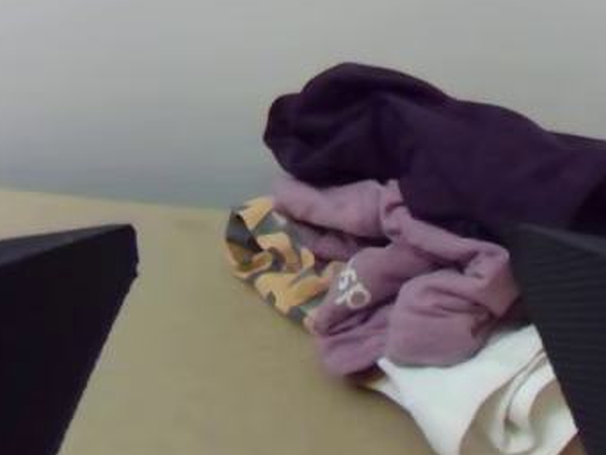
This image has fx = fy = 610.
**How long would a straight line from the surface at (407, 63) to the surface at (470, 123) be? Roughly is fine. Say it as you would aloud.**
thirty-two centimetres

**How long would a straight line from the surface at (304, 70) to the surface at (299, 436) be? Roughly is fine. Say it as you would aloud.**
forty centimetres

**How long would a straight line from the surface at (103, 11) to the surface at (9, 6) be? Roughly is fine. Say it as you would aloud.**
ten centimetres

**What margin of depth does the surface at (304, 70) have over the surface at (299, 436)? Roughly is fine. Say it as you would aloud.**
twenty-nine centimetres

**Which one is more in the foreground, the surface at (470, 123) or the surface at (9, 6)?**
the surface at (470, 123)

